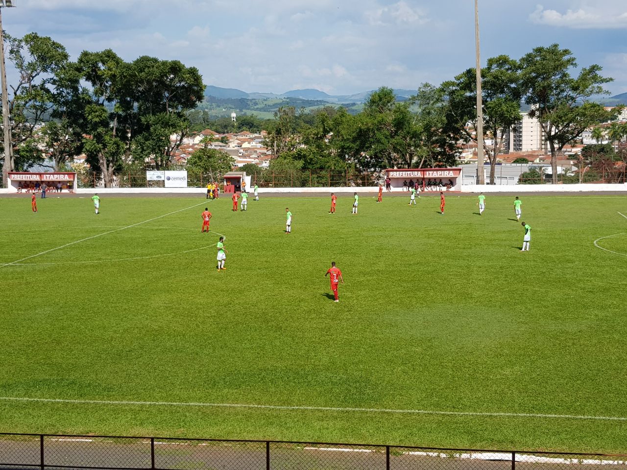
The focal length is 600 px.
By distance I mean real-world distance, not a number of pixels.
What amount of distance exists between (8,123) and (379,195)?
46.5 metres

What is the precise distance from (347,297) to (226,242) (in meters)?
13.9

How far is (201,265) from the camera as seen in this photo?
94.8ft

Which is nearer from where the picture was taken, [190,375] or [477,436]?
[477,436]

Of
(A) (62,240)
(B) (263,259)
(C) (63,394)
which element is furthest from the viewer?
(A) (62,240)

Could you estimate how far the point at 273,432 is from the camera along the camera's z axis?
12953 millimetres

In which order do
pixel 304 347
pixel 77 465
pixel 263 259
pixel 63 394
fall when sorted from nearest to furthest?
pixel 77 465 < pixel 63 394 < pixel 304 347 < pixel 263 259

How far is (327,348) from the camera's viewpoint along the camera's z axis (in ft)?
57.7

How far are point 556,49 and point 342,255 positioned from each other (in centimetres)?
5189

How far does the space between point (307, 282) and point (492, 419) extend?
507 inches

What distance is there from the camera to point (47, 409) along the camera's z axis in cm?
1400

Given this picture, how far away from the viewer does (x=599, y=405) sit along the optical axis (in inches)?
540

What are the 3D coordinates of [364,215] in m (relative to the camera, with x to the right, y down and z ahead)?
(3.90, -1.52, 46.34)

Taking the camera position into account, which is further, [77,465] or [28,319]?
[28,319]

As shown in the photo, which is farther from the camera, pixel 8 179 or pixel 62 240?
pixel 8 179

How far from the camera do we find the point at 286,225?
126ft

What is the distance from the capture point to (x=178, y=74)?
3103 inches

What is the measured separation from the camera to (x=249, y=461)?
1191 cm

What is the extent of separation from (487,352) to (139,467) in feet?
32.6

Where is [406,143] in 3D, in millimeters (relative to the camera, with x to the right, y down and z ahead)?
(12126, -11935, 78375)

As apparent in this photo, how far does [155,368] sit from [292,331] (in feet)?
15.1

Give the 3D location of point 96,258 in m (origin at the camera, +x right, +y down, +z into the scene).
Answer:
(-11.06, 1.21, 30.77)

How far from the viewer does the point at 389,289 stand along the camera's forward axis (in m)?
23.9
